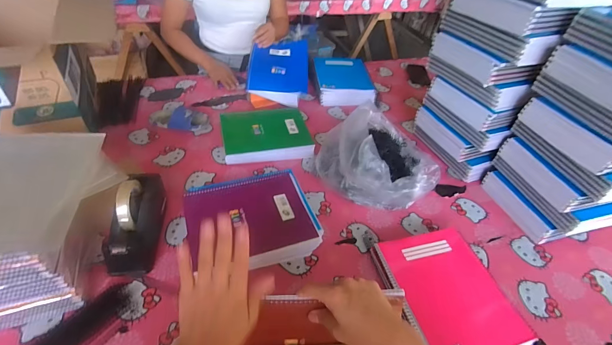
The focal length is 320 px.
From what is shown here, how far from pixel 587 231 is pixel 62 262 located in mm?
1163

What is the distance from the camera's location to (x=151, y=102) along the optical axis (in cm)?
111.9

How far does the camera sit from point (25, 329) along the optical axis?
22.24 inches

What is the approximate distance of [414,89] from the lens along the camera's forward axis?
1323 millimetres

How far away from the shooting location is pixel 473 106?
2.716ft

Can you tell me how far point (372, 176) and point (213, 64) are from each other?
0.84 m

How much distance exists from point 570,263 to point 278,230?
699mm

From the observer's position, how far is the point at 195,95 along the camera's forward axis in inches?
46.54

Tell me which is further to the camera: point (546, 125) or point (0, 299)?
point (546, 125)

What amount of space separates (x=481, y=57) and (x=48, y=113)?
1.07 metres

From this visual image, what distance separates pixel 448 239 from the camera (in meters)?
0.73

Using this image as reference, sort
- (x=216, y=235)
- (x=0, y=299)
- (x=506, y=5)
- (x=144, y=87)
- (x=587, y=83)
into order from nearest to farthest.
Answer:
1. (x=216, y=235)
2. (x=0, y=299)
3. (x=587, y=83)
4. (x=506, y=5)
5. (x=144, y=87)

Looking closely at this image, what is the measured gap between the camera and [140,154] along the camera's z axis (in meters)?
0.92

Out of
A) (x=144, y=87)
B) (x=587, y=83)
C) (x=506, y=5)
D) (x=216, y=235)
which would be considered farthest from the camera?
(x=144, y=87)

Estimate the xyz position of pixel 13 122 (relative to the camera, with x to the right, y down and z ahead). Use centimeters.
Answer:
(-70.8, -12.2, 77.3)

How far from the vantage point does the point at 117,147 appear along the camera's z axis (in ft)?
3.04

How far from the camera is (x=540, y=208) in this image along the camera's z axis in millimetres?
781

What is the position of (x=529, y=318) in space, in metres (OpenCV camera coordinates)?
(0.452, 0.295, 0.646)

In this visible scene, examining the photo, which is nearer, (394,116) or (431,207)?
(431,207)

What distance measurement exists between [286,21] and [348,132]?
812mm

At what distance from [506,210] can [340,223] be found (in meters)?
0.47

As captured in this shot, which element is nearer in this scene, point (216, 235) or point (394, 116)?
point (216, 235)

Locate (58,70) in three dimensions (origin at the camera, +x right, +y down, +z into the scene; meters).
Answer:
(-0.585, -0.241, 0.756)
